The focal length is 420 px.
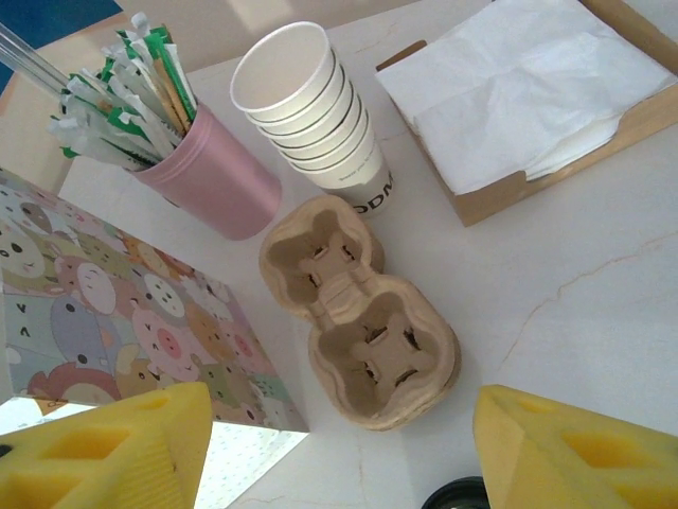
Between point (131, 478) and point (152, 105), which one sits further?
point (152, 105)

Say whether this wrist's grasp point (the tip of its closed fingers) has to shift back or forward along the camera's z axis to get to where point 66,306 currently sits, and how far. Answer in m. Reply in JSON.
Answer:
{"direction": "forward", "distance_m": 0.137}

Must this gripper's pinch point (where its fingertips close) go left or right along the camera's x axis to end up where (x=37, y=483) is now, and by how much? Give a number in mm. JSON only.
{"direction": "left", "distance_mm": 44}

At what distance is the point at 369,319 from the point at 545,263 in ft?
0.53

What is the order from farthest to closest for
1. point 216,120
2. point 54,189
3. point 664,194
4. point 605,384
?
point 54,189, point 216,120, point 664,194, point 605,384

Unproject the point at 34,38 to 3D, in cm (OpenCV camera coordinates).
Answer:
(-55.6, -39.6, 75.8)

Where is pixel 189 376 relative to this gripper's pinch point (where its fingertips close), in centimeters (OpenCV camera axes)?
(-10.3, 5.1, 19.2)

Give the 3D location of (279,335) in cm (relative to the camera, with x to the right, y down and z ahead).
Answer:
(-6.2, 8.7, 44.6)

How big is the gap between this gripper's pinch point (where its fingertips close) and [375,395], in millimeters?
255

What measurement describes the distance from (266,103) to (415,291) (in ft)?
0.67

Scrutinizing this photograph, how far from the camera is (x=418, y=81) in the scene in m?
0.43

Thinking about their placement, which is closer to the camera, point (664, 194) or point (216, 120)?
point (664, 194)

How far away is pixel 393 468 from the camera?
0.34m

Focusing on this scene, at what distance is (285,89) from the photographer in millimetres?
369

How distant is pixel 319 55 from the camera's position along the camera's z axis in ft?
1.11

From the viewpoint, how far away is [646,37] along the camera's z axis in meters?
0.35

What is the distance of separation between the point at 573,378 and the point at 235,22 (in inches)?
26.65

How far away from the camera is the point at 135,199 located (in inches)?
26.20

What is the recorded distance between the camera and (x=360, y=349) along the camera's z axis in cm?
36.1

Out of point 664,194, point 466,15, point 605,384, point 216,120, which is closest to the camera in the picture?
point 605,384

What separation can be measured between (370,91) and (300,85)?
19.1cm

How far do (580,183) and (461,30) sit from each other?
0.697 feet

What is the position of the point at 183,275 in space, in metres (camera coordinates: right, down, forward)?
(-0.154, 0.021, 0.419)

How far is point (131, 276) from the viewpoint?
323 millimetres

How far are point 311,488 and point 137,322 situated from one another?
215mm

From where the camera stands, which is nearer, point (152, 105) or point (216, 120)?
point (152, 105)

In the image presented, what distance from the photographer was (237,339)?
410 mm
